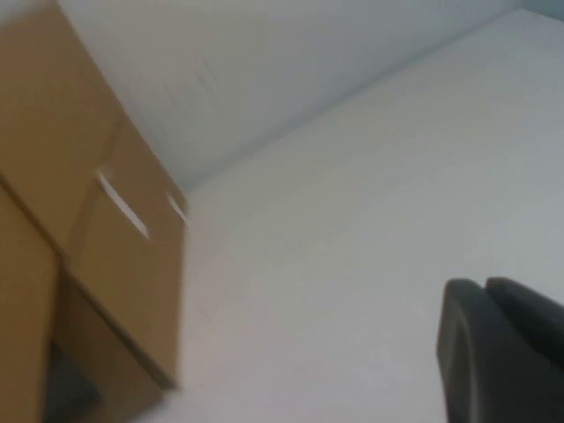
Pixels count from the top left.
1. depth from camera for pixel (218, 28)
Give it in inches. Digits only.
26.4
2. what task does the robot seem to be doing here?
Can't tell, no clear task in view
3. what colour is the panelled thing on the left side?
Brown
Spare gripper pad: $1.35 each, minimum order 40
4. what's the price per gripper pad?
$1.35
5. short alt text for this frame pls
Blurry, tilted wrist-camera view of a mostly bare scene
6. distance camera pixel (134, 158)
Give it in inches. Digits only.
24.1
